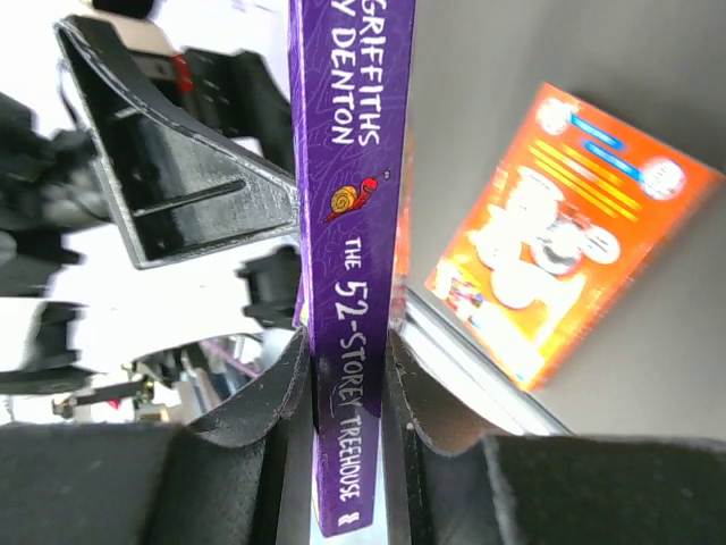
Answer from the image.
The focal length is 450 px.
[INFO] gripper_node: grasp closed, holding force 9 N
Who's closer to the camera, point 119,320 or the purple book near 346,170?

The purple book near 346,170

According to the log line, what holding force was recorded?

9 N

I'm wondering how far the spot near 567,227 is from the purple book near 346,170.

Around 0.272 m

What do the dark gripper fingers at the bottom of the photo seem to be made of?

They seem to be made of dark plastic or rubber.

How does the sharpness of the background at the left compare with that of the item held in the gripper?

The background at the left is blurry, while the held item is much sharper.

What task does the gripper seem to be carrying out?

picking up or moving a book

